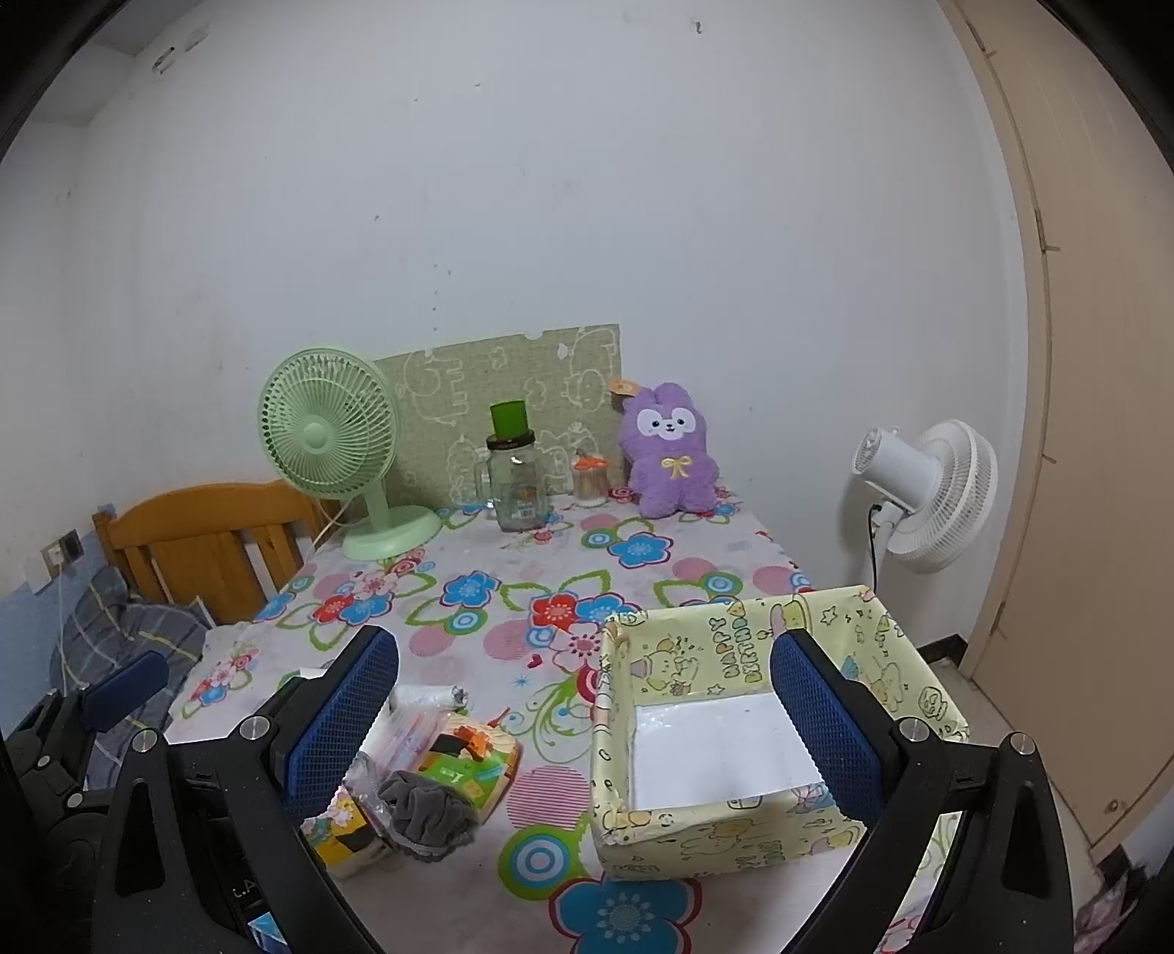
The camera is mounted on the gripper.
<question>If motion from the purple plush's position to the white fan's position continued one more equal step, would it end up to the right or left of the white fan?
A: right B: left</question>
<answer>A</answer>
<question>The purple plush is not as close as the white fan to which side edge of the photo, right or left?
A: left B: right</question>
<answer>B</answer>
